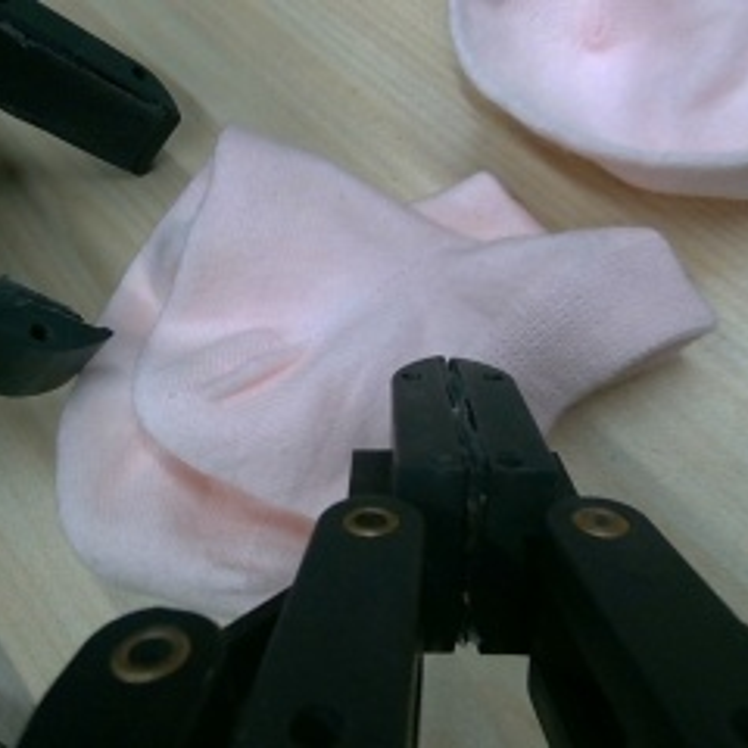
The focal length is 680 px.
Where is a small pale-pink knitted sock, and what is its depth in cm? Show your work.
Position in the image: (303, 285)
Edge pixels: (59, 478), (512, 203)
Size in pixels = sqrt((512 - 59)^2 + (478 - 203)^2) = 530 px
Physical size: about 10.3 cm
Distance from the camera = focal length * physical size / size in pixels = 680 * 10.3 / 530 = 13.2 cm
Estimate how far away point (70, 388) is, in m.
0.145
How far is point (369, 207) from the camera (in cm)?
12.7
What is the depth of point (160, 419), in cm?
11.5
